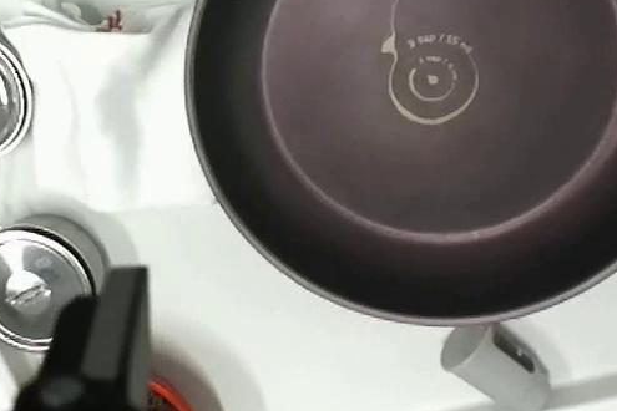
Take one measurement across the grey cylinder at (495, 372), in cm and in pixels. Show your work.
Physical span ≈ 4.7 cm
Opposite edges: (482, 393), (518, 338)
Span in pixels = √((518 - 482)² + (393 - 338)²) = 66 px
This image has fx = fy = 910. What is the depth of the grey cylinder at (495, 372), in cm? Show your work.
Depth = focal length × physical span / span in pixels = 910 × 4.7 / 66 = 64.8 cm
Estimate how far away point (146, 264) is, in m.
0.71
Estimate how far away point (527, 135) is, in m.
0.60
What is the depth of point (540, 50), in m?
0.58
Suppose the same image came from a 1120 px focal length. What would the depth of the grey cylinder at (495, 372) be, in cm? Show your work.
Depth = focal length × physical span / span in pixels = 1120 × 4.7 / 66 = 79.8 cm
